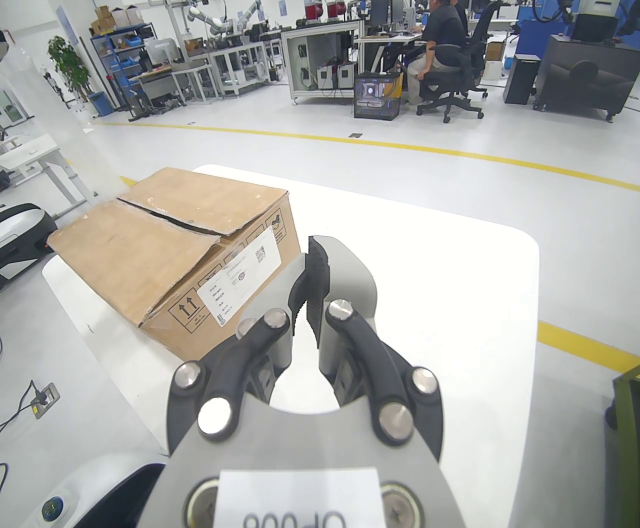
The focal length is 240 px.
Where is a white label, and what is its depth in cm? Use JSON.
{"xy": [240, 276], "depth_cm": 31.3}
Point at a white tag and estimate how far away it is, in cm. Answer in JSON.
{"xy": [299, 488], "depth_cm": 4.7}
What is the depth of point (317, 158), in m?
2.148
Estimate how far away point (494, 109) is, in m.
2.468
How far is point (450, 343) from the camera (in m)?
0.322
